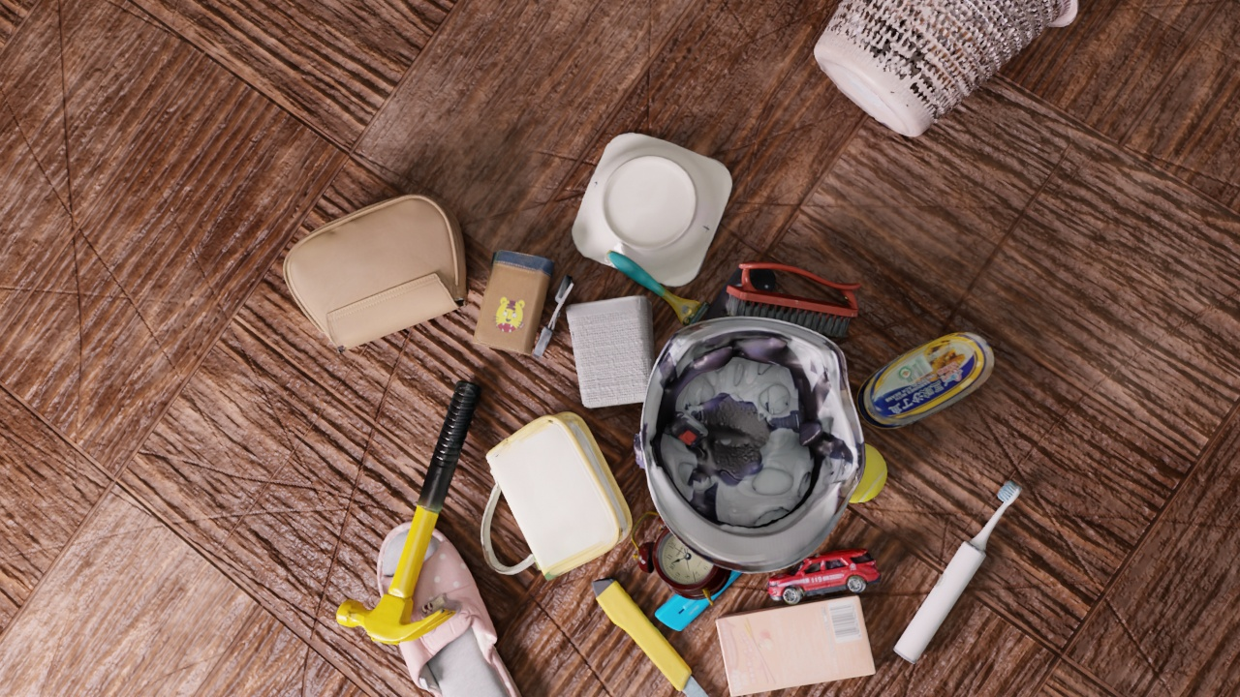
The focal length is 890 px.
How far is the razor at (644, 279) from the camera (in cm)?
101.9
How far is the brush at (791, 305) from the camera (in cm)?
97.4
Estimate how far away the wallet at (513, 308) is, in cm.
103.5
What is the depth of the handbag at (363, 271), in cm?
104.0
